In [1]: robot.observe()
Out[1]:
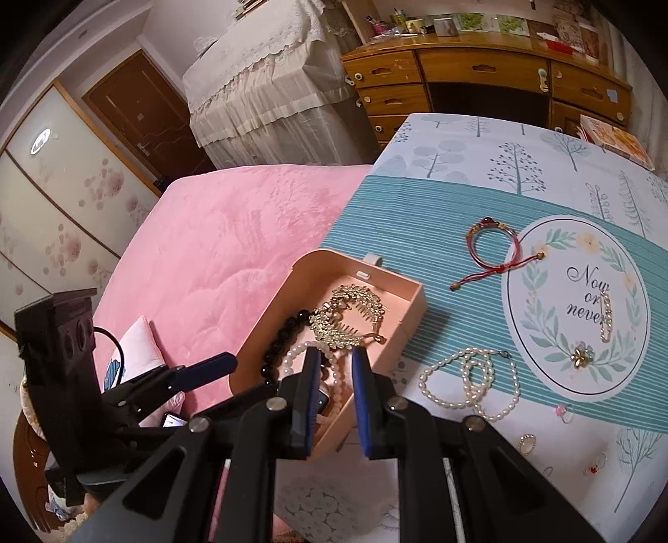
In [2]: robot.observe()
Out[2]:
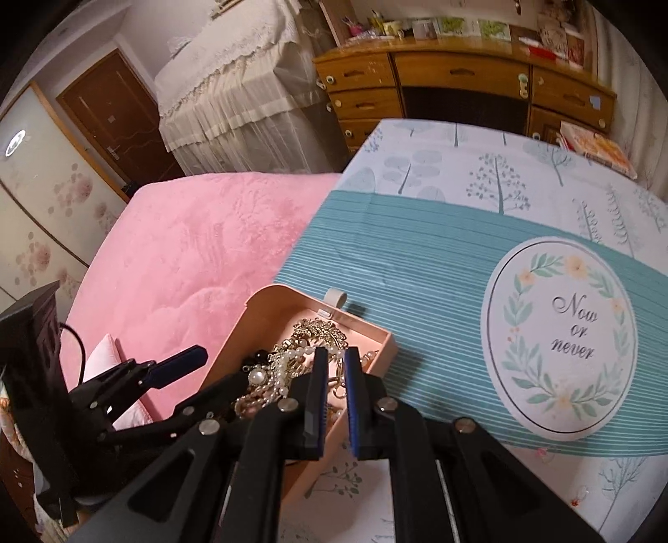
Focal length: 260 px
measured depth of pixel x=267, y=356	0.236 m
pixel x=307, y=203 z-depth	0.540 m
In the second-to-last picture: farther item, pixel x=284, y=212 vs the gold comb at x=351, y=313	Pixel x=284, y=212
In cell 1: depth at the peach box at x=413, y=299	0.191 m
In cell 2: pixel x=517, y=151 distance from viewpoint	0.272 m
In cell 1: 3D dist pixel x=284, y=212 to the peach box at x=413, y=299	0.511 m
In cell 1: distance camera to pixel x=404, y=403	0.080 m
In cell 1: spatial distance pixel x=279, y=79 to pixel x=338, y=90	0.293 m
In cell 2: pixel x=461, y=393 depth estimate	0.175 m
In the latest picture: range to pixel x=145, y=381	0.139 m
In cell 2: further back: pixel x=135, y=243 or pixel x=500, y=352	Pixel x=135, y=243
